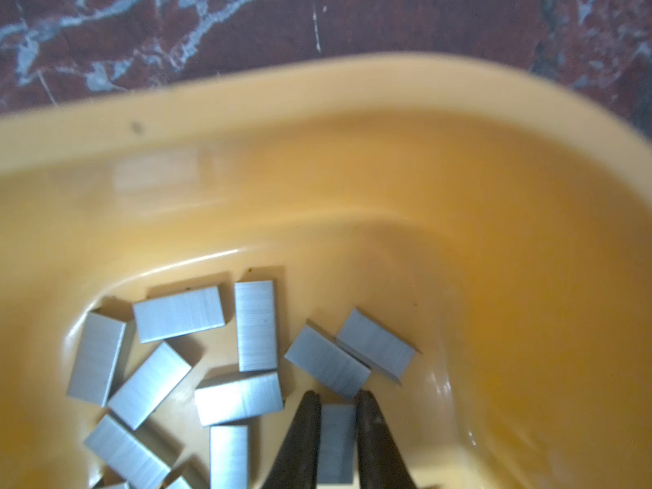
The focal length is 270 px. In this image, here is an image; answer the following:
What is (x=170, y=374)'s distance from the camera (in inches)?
3.59

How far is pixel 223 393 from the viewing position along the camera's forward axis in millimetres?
90

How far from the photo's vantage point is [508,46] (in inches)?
3.77

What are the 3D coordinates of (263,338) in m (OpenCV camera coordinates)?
(-0.020, 0.028, 0.090)

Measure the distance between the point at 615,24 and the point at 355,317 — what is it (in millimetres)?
135

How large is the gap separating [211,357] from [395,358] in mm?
62

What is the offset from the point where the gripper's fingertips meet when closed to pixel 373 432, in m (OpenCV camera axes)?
(0.010, -0.005, -0.023)

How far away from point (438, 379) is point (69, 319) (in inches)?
4.84

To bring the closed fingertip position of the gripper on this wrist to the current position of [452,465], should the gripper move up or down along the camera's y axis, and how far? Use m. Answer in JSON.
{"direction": "down", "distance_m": 0.023}

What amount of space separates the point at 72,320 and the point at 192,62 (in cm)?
8.7

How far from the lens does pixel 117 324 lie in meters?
0.090

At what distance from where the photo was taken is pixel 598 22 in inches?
3.77

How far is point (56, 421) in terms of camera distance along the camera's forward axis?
0.297 ft

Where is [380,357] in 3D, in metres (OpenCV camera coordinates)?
(0.019, 0.036, 0.093)

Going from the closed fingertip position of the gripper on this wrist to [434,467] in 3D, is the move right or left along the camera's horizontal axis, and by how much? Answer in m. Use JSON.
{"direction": "right", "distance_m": 0.037}

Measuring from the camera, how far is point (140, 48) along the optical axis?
0.094 m

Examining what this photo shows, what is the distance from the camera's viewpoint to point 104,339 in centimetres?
9.0

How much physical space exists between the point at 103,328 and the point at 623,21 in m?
0.204

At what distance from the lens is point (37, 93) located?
0.094 meters

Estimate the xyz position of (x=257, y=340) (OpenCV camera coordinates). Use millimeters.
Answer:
(-22, 29, 90)

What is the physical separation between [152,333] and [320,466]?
2.68 inches

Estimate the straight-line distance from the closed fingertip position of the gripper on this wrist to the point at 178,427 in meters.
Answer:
0.053
